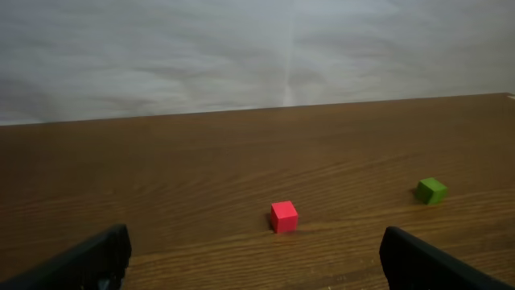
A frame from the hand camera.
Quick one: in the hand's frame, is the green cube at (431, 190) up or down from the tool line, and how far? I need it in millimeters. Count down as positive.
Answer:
146
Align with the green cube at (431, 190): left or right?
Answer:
right
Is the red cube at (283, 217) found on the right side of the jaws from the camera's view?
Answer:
yes
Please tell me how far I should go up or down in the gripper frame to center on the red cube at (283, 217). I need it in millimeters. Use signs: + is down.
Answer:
140
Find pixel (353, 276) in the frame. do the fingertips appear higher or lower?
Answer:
higher
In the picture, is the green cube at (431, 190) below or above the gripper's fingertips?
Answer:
above
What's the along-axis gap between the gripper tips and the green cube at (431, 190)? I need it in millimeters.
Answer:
244
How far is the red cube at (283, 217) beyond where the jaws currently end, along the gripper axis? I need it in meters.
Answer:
0.171
